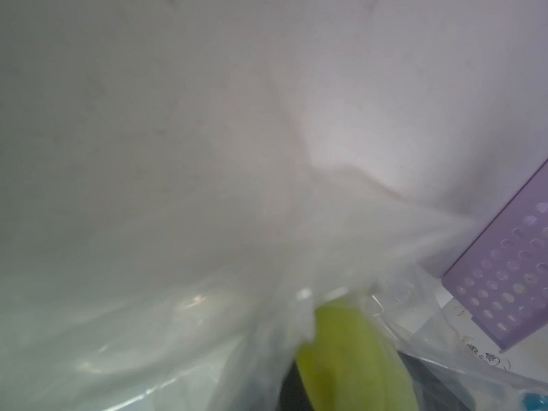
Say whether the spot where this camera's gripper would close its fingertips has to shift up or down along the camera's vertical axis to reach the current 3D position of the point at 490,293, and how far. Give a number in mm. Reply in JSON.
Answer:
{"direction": "down", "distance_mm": 43}

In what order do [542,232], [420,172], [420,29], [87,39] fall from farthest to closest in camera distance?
[542,232] → [420,172] → [420,29] → [87,39]

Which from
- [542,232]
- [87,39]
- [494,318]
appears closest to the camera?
[87,39]

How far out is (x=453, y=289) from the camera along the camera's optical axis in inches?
11.59

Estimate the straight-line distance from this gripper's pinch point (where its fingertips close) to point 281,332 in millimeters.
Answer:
17

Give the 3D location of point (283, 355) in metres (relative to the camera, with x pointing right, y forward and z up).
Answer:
(0.003, 0.074, -0.045)

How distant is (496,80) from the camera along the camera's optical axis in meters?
0.095

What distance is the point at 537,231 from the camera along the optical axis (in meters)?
0.226

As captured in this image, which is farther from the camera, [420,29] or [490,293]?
[490,293]

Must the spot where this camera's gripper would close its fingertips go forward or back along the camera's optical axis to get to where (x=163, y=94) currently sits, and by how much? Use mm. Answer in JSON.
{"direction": "back", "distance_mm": 53}

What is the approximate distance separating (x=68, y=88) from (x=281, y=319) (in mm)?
114

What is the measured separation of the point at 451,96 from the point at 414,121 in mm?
19

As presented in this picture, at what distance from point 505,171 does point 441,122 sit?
0.460 feet

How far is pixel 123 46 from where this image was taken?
1.46 inches

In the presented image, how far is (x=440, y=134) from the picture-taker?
0.096m

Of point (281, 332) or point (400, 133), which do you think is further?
point (281, 332)

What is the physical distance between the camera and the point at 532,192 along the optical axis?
0.743 ft

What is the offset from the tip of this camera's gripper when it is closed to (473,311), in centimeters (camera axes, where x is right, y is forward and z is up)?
(23.9, 18.3, -6.9)

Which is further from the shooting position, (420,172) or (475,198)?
(475,198)

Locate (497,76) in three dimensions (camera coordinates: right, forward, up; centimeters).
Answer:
(9.0, 9.3, 4.9)

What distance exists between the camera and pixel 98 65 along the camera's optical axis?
37 millimetres

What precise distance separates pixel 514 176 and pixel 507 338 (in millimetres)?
173

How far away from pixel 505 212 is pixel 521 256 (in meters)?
0.043

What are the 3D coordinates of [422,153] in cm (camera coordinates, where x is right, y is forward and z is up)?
(6.3, 9.8, 2.0)

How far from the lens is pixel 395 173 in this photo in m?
0.096

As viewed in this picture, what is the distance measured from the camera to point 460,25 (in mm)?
69

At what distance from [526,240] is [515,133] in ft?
0.521
